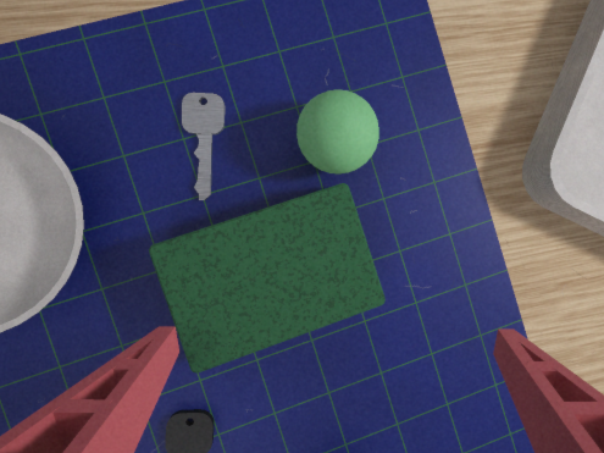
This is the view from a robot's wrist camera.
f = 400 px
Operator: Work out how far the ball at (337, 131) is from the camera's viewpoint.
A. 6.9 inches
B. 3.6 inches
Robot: A
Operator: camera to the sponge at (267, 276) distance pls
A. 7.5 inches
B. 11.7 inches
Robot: A
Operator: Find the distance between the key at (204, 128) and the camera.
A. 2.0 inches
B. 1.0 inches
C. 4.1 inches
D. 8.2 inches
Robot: D
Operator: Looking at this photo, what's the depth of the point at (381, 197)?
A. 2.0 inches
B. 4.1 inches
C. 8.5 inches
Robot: C
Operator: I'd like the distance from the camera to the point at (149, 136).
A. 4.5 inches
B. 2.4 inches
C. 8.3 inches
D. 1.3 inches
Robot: C
